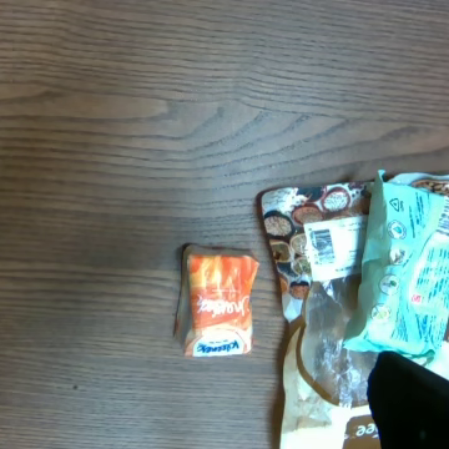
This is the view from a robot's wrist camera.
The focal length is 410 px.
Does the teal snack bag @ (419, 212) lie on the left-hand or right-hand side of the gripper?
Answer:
right
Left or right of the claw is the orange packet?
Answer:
right
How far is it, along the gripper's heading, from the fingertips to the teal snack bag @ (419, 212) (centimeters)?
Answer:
16.9 cm
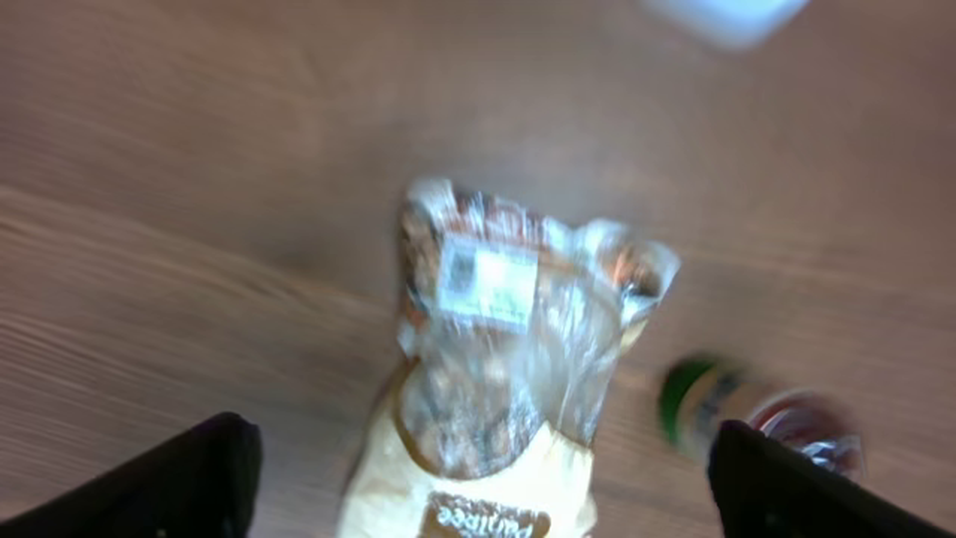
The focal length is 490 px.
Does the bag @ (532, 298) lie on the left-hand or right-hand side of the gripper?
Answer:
right
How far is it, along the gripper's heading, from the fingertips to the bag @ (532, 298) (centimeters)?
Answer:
14.9 cm
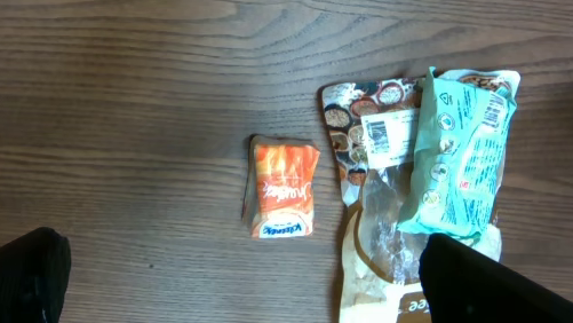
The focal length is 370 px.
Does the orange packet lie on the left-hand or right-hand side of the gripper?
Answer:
right
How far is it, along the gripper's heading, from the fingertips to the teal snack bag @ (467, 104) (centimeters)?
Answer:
17.0 cm
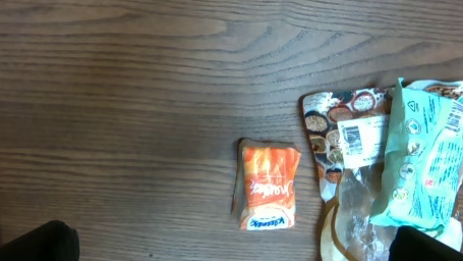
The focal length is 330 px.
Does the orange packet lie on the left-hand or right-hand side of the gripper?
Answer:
right
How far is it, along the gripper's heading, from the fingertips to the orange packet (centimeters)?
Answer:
16.2 cm
